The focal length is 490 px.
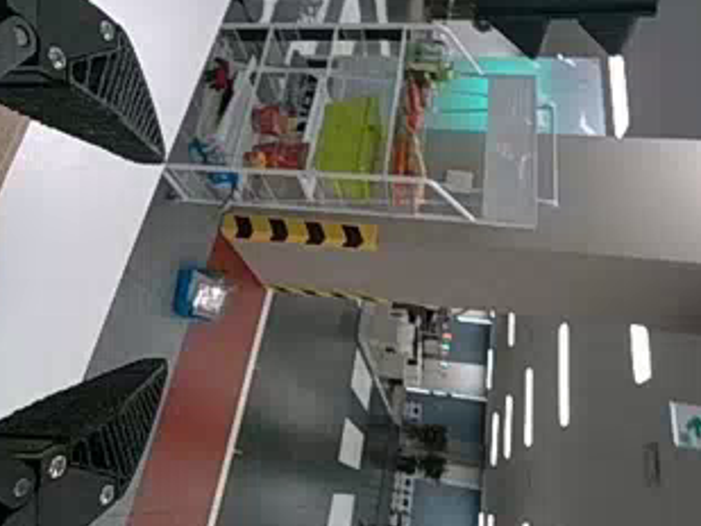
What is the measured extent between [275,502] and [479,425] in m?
10.804

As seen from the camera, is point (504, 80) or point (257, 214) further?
point (257, 214)

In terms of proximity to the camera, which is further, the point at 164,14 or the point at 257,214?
the point at 257,214

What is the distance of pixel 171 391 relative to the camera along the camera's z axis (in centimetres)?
224.4

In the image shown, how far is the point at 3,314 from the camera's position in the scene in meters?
0.415

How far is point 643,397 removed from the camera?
377.9 cm

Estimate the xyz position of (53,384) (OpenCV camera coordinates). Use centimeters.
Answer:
(-28.4, 11.6, 46.8)

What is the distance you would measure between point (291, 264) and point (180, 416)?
0.975 metres

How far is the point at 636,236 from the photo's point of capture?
215.0 cm

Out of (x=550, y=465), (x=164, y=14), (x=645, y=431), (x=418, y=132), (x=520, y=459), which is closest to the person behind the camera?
(x=164, y=14)

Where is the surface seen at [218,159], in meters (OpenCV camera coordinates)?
(-0.511, -0.401, 1.904)

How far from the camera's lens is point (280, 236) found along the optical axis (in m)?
2.471

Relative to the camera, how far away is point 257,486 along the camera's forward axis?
3447mm

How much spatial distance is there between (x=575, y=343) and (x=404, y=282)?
13.343ft

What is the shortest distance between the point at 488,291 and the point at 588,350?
3.407m

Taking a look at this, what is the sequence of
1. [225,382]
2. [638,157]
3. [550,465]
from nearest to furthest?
1. [638,157]
2. [225,382]
3. [550,465]

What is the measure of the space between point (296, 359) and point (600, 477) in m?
3.036

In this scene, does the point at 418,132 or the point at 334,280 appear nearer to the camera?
the point at 418,132

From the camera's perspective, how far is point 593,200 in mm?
2257

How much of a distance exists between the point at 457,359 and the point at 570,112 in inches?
454.13

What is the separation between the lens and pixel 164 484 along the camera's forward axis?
225.8 centimetres

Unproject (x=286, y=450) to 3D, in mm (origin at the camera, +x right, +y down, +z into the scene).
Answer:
(-523, 1538, 4051)

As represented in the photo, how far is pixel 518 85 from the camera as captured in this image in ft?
6.614
